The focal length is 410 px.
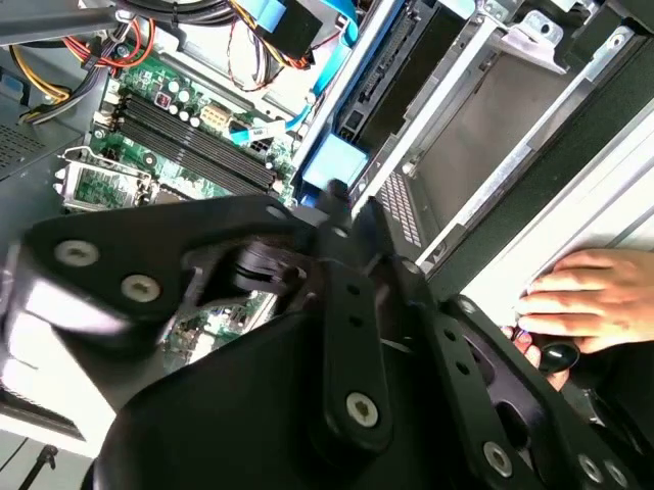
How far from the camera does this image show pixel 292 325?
0.09 meters

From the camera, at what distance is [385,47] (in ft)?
0.55

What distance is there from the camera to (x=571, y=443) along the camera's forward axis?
0.274ft

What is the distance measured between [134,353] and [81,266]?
1.7cm

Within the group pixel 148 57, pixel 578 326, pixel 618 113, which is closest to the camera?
pixel 618 113

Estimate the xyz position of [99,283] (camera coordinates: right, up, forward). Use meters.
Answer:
(-0.037, -0.007, 0.066)

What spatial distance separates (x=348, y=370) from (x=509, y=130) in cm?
20.2

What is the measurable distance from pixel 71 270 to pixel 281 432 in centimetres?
4.3

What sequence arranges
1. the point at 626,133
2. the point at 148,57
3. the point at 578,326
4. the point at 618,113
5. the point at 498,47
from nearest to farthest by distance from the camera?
the point at 618,113 < the point at 498,47 < the point at 148,57 < the point at 626,133 < the point at 578,326

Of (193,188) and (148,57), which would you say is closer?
(148,57)

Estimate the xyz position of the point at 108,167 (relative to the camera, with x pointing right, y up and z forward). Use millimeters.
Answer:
(-180, 62, 333)

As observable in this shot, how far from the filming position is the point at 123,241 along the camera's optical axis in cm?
7.6

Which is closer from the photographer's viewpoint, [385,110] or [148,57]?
[385,110]

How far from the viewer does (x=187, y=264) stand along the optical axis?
3.34 inches

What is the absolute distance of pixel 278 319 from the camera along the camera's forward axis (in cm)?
8.8

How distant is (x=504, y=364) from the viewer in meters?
0.10

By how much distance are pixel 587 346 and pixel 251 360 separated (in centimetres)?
42.0

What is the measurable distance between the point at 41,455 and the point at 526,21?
5.653ft

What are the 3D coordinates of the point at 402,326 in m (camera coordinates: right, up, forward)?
(0.020, -0.022, 0.107)

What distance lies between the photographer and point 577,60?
15.1cm

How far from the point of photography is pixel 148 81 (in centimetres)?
30.8

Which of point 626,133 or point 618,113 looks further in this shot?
point 626,133

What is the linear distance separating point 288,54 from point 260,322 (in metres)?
0.34
